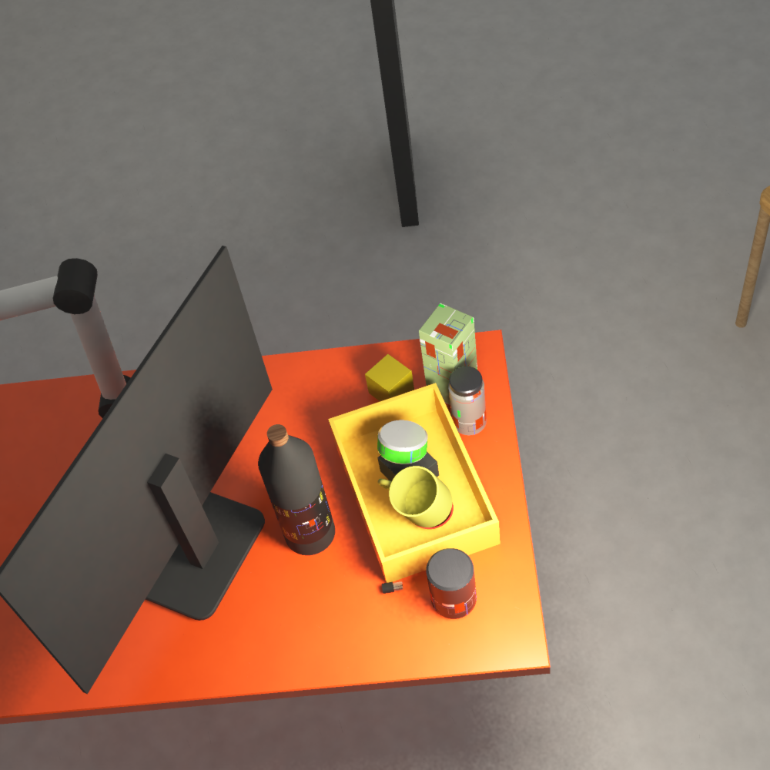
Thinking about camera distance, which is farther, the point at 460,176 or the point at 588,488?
the point at 460,176

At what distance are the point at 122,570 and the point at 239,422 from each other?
1.137 feet

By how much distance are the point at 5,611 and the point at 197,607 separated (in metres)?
0.335

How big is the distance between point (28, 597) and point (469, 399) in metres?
0.794

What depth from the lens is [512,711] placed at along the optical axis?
247.1 centimetres

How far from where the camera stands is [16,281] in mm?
3373

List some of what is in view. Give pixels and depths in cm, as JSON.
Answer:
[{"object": "cube", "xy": [389, 379], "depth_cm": 208.4}, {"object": "jar", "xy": [467, 400], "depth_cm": 197.3}]

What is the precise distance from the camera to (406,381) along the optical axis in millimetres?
2099

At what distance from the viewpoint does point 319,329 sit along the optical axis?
10.318ft

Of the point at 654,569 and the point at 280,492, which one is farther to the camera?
the point at 654,569

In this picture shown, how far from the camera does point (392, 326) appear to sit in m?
3.124

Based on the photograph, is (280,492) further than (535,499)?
No

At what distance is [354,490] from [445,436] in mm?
214

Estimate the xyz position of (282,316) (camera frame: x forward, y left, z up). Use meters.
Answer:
(3.185, 0.282, 0.187)

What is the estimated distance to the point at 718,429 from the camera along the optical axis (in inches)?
111.19

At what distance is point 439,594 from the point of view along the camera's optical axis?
1.797 metres

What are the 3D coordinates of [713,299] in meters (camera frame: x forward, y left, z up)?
(3.058, -0.865, 0.224)

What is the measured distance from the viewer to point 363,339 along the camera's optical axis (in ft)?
10.198
